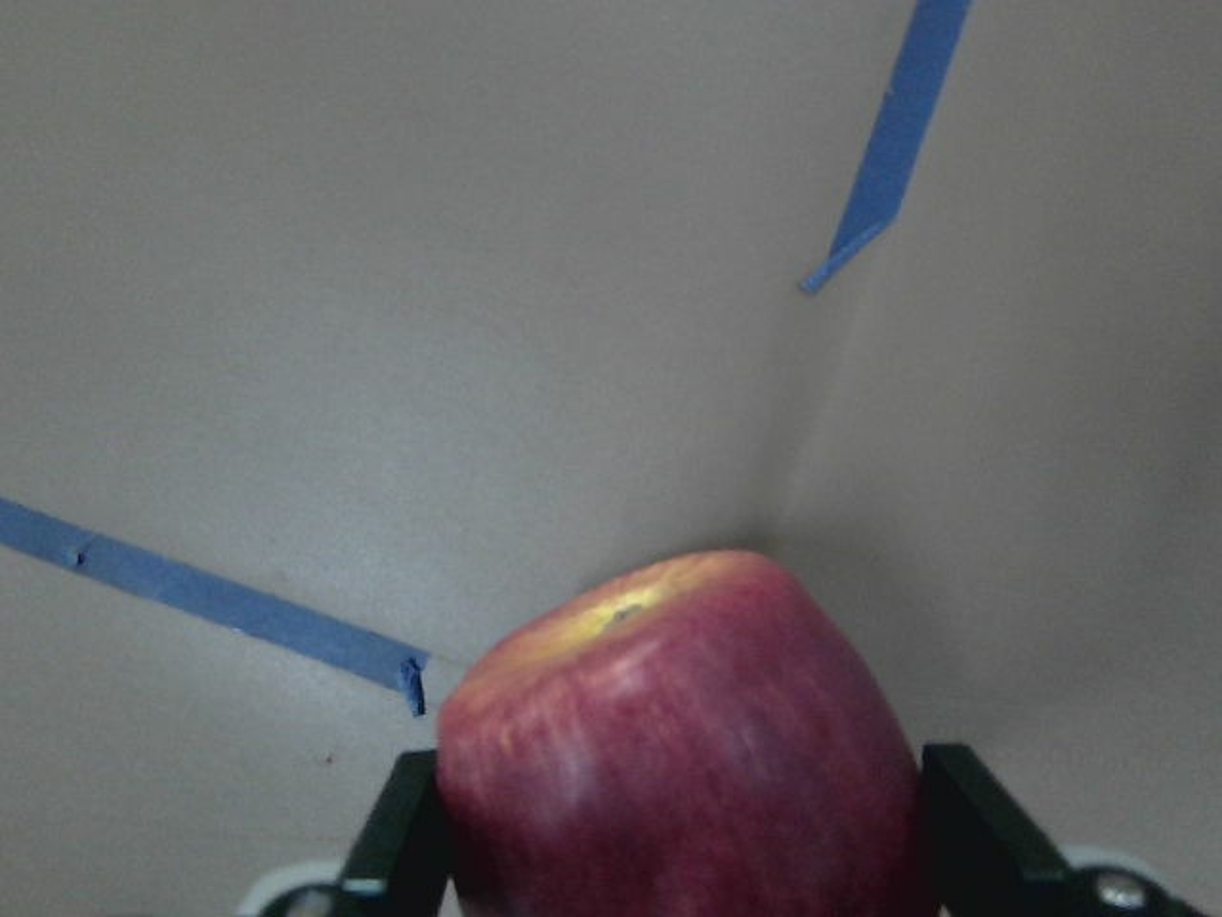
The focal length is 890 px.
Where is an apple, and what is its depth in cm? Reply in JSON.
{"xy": [676, 746], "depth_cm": 12.4}
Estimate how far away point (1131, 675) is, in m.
0.174
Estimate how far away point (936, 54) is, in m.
0.174
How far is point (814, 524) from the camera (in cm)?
17.9
